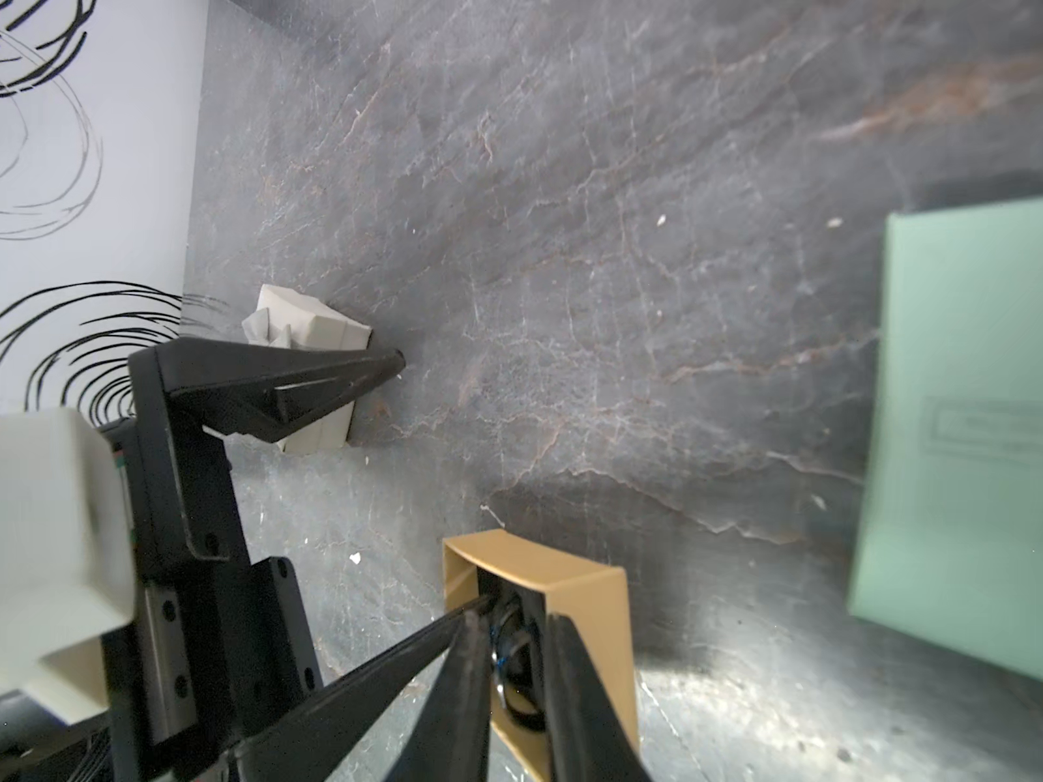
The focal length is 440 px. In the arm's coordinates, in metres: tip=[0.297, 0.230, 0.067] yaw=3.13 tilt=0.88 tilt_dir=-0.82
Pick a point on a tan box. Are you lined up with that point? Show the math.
Tan box: at (583, 588)
Where the gripper would land if lowered straight down: (640, 579)
Offset right in the image ≈ 0.005 m, ignoring height (the point only appears left of the landing spot because of the viewpoint)
Offset up in the image ≈ 0.007 m, ignoring height (the point only appears below the landing spot because of the viewpoint)
Image right, in the arm's axes = (cos(yaw), sin(yaw)) = (cos(3.13), sin(3.13)) = (-1.000, 0.012)
Image up, in the arm's axes = (-sin(yaw), cos(yaw)) = (-0.012, -1.000)
Move = offset right × image right + offset up × image up = 0.005 × (-1.000, 0.012) + 0.007 × (-0.012, -1.000) = (-0.005, -0.007) m
New position = tip + move = (0.297, 0.230) + (-0.005, -0.007) = (0.292, 0.223) m
Length of the move = √((-0.005)² + (-0.007)²) = 0.009 m
Lined up (within 0.02 m)? 0.009 < 0.02, so yes
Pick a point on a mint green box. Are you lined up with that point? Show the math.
Mint green box: at (1005, 555)
Where the gripper would land if lowered straight down: (640, 579)
Offset right in the image ≈ 0.080 m
Offset up in the image ≈ 0.022 m
Image right, in the arm's axes = (cos(yaw), sin(yaw)) = (cos(3.13), sin(3.13)) = (-1.000, 0.012)
Image up, in the arm's axes = (-sin(yaw), cos(yaw)) = (-0.012, -1.000)
Move = offset right × image right + offset up × image up = 0.080 × (-1.000, 0.012) + 0.022 × (-0.012, -1.000) = (-0.080, -0.021) m
New position = tip + move = (0.297, 0.230) + (-0.080, -0.021) = (0.217, 0.209) m
Length of the move = √((-0.080)² + (-0.021)²) = 0.083 m
Lined up (within 0.02 m)? 0.083 ≥ 0.02, so no
